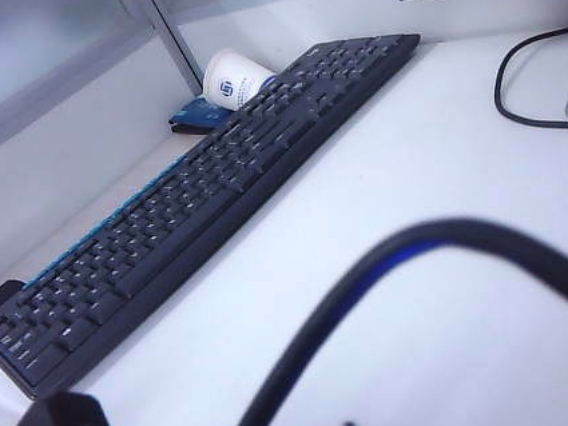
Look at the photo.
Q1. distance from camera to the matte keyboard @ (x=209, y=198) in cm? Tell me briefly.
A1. Maybe 47cm.

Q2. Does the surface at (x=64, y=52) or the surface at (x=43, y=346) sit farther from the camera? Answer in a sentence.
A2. The surface at (x=64, y=52) sits farther back.

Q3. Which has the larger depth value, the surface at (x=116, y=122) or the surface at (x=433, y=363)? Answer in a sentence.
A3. The surface at (x=116, y=122) sits farther back.

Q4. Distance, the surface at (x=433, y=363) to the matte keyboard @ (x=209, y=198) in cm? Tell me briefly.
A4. Straight line: 24cm.

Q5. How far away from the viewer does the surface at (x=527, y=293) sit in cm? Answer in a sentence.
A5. Its depth is about 29cm.

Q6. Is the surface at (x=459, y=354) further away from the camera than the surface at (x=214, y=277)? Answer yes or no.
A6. No

